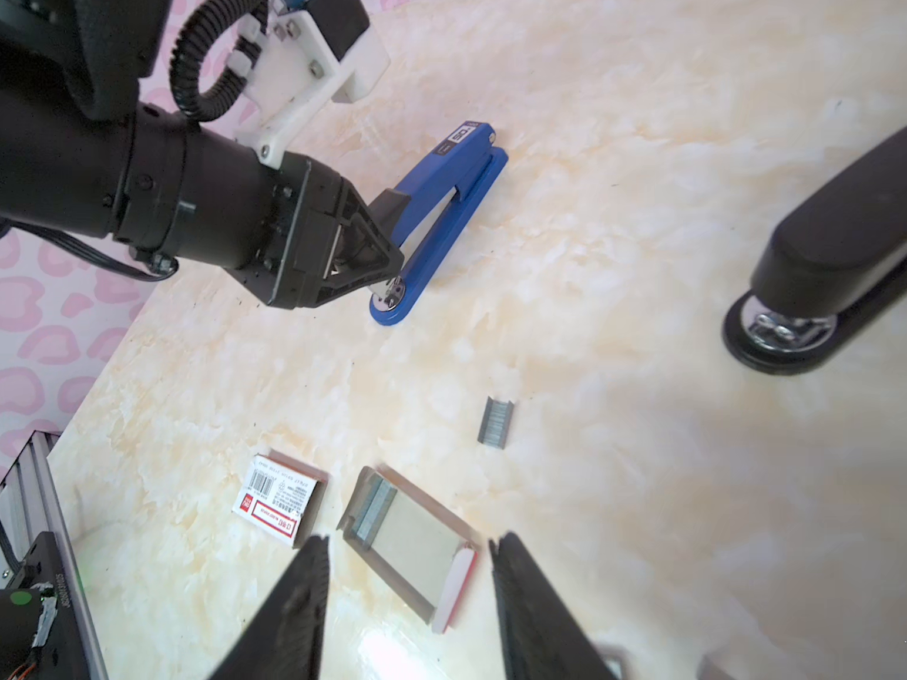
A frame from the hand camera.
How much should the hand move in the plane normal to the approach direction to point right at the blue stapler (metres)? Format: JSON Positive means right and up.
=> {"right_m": 0.032, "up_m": 0.042}
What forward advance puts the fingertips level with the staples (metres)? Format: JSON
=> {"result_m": 0.113}
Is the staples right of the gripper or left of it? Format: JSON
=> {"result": "right"}
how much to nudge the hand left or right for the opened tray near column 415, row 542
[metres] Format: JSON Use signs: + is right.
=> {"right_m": 0.006}
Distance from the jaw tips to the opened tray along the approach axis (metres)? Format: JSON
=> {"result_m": 0.082}
